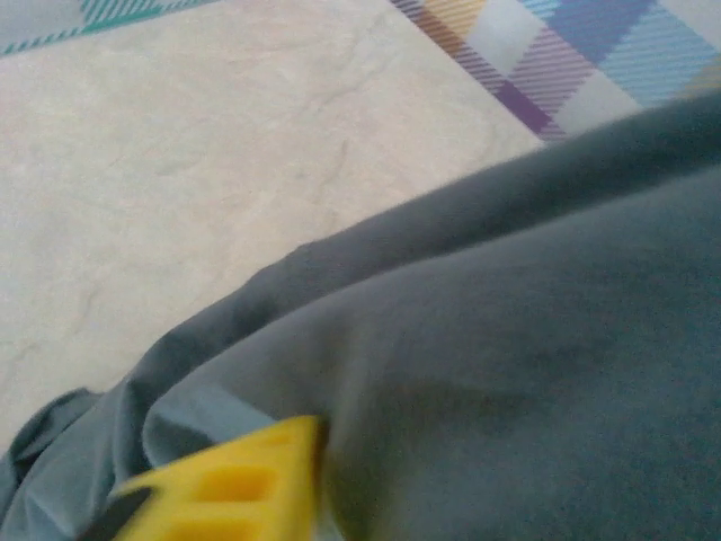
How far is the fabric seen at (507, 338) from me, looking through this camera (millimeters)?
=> 79mm
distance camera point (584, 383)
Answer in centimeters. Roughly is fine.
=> 7cm
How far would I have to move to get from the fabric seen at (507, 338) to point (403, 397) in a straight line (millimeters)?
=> 21mm
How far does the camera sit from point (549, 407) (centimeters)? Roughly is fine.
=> 7cm
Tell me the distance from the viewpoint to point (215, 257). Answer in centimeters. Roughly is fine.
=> 38cm
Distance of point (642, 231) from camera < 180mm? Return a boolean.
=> true
